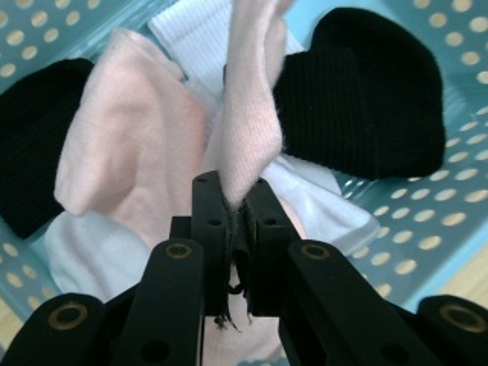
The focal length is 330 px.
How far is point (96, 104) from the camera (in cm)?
14.2
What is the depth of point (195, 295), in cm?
6.0
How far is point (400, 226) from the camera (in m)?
0.163
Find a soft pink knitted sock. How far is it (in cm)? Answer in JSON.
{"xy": [134, 147], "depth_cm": 15.2}
